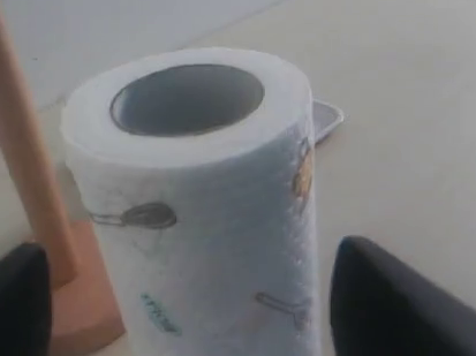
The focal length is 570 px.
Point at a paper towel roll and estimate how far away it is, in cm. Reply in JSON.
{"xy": [189, 143], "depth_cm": 16.2}
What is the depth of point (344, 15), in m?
0.87
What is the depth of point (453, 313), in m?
0.09
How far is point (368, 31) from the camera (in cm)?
80.9
